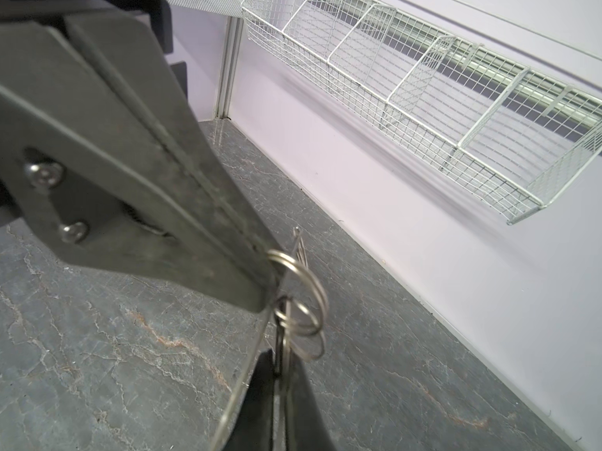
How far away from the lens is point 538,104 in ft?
1.294

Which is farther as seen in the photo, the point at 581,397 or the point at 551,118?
the point at 581,397

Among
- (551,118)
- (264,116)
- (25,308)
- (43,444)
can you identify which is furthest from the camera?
(264,116)

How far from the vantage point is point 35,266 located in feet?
1.116

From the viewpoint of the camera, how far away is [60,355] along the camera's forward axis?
292 mm

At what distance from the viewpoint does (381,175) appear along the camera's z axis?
0.591 metres

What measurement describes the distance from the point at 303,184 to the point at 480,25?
436 millimetres

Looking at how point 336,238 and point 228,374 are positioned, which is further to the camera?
point 336,238

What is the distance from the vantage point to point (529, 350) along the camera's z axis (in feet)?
1.682

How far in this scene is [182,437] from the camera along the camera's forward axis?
0.958ft

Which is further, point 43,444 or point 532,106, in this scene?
point 532,106

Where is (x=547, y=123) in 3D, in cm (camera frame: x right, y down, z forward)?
(33.8, -13.2, 39.7)

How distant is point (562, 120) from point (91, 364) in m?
0.677

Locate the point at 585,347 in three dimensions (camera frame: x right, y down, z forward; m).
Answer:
(0.447, 0.181, 0.466)

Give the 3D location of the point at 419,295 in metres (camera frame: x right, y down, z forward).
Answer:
(0.250, 0.140, 0.594)

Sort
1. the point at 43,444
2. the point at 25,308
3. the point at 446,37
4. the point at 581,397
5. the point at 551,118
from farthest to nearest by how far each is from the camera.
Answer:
1. the point at 581,397
2. the point at 446,37
3. the point at 551,118
4. the point at 25,308
5. the point at 43,444

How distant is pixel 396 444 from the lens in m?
0.383

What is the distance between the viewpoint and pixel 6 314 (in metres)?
0.295

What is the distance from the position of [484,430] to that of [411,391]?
125 mm

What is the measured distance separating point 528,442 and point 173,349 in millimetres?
577

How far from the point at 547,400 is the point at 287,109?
76.8cm

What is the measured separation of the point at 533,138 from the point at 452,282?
26.8cm

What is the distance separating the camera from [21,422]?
0.812 feet
